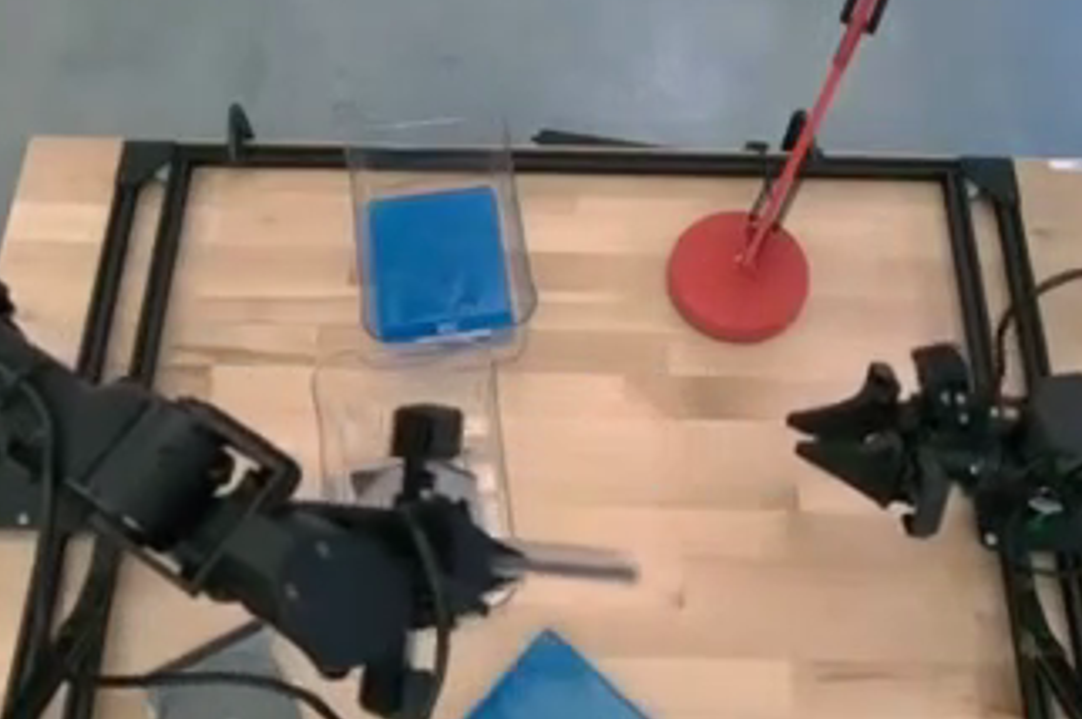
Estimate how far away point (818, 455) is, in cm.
82.3
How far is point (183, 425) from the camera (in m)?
0.524
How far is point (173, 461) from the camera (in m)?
0.519
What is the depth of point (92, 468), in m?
0.520
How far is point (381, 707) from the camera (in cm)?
60.5
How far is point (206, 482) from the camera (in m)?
0.532
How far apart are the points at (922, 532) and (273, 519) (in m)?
0.476
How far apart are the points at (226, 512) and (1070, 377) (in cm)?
58.5
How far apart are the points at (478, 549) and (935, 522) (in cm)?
37.3
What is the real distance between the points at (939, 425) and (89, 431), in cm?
59.9
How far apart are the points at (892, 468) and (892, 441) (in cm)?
2.0
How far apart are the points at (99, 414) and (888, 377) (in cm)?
61.4
